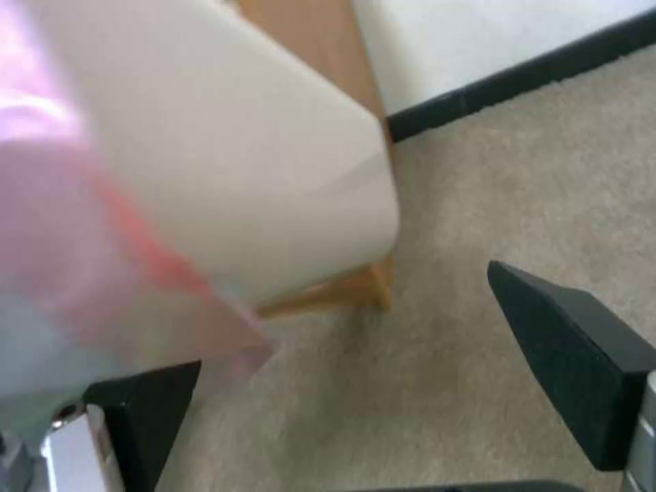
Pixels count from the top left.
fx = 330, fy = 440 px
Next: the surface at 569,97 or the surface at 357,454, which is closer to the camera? the surface at 357,454
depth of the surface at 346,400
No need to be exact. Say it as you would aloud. fifty-three centimetres
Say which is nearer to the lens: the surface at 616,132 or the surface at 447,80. the surface at 616,132
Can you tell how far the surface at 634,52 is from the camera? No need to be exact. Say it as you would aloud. fifty-seven centimetres
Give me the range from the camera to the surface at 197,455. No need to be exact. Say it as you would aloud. sixty-one centimetres
